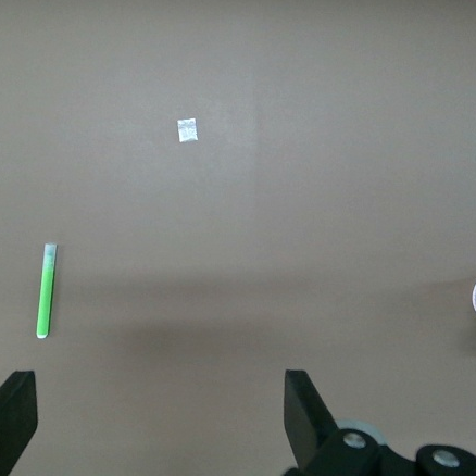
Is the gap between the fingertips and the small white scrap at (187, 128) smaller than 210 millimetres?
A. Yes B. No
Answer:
B. No
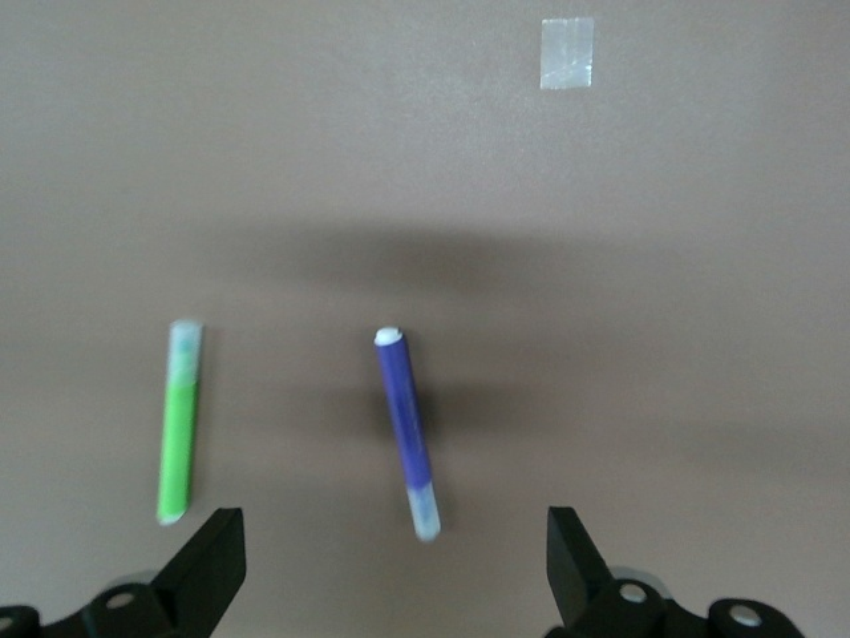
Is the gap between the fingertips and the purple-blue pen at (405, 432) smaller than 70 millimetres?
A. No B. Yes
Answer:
A. No
